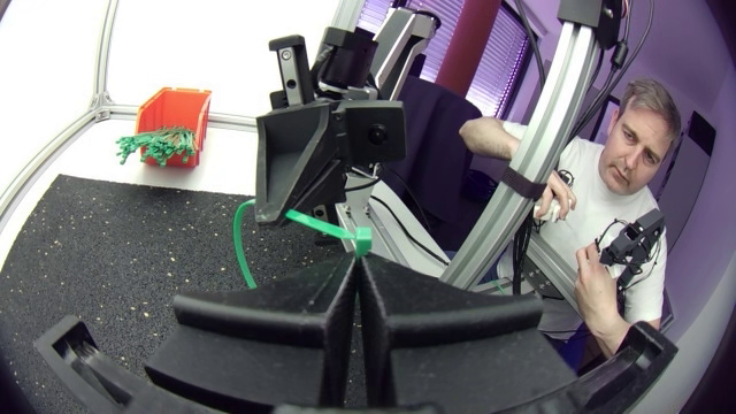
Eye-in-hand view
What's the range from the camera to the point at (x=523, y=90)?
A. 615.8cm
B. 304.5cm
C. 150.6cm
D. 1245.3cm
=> B
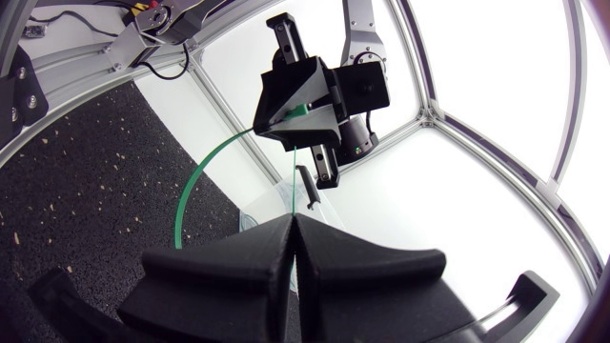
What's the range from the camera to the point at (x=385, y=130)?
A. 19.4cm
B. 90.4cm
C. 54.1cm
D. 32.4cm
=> B
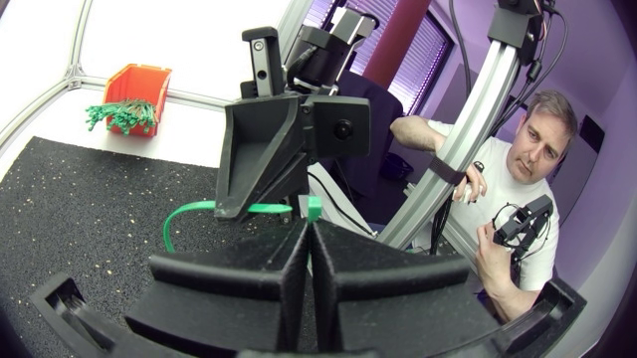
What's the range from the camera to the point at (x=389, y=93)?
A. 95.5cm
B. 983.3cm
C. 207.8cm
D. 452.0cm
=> A
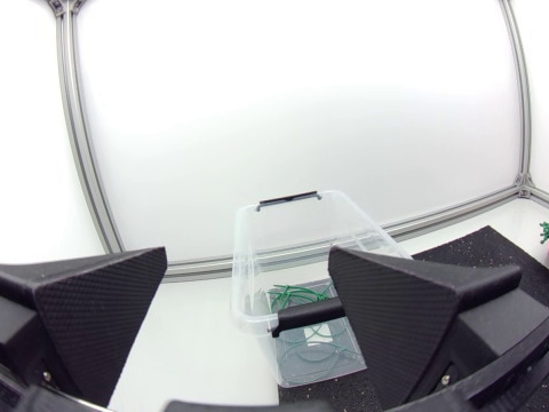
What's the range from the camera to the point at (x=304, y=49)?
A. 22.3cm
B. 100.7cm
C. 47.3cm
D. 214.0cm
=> C
